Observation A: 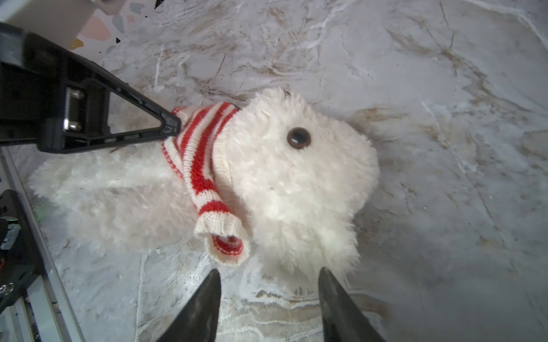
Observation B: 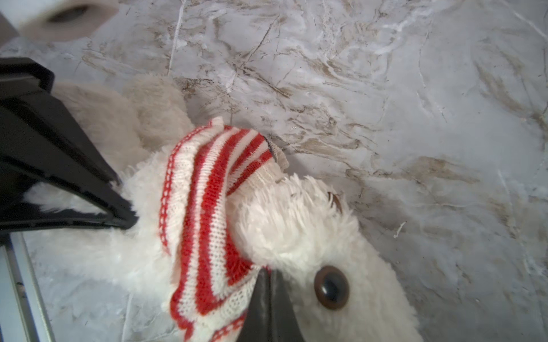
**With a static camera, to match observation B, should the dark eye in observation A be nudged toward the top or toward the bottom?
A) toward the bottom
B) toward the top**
A) toward the bottom

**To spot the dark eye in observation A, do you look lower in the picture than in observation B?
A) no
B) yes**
A) no

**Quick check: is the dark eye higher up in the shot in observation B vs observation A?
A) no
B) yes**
A) no

